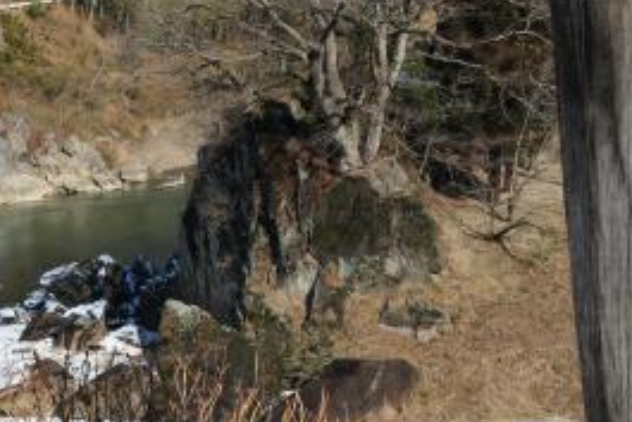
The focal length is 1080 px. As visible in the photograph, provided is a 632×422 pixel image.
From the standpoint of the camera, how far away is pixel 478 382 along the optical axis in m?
11.8

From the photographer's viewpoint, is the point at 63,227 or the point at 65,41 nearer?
the point at 63,227

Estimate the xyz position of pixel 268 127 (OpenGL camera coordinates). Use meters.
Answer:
(-0.68, 1.20, -15.37)

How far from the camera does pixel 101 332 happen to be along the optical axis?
1480 cm

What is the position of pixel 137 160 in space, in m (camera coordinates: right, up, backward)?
(-5.68, 1.60, -34.12)

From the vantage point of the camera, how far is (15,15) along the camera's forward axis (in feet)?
122

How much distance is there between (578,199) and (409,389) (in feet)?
33.3

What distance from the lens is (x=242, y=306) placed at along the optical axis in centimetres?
1435

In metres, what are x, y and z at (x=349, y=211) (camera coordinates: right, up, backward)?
(0.44, 0.01, -14.30)

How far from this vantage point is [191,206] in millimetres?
16341

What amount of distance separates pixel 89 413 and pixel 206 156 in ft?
42.6

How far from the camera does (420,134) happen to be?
57.8ft

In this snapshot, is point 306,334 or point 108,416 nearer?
point 108,416

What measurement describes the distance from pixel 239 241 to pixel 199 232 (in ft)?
4.26

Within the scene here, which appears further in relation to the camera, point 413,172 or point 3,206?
point 3,206

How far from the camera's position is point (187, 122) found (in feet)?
114

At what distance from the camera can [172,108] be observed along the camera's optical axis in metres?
35.5

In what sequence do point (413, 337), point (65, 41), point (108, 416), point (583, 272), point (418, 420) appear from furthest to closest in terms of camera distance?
point (65, 41) > point (413, 337) > point (418, 420) > point (108, 416) > point (583, 272)

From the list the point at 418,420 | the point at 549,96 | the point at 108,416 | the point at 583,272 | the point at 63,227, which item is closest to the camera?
the point at 583,272

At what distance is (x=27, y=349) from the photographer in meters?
15.7

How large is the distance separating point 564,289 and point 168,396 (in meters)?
11.2

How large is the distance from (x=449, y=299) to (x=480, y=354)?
1.58 metres

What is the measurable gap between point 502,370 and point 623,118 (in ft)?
35.3
